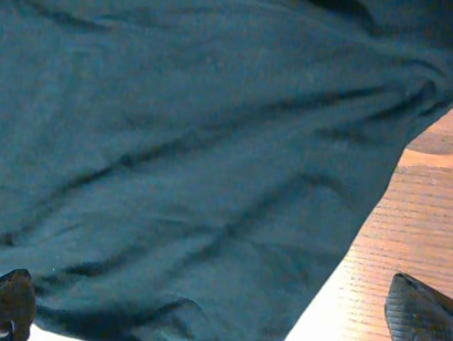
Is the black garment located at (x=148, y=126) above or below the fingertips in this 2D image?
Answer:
The black garment located at (x=148, y=126) appears above the fingertips in the 2D image.
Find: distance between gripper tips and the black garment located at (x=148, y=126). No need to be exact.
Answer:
The distance separating the black garment located at (x=148, y=126) from the fingertips is 6 inches.
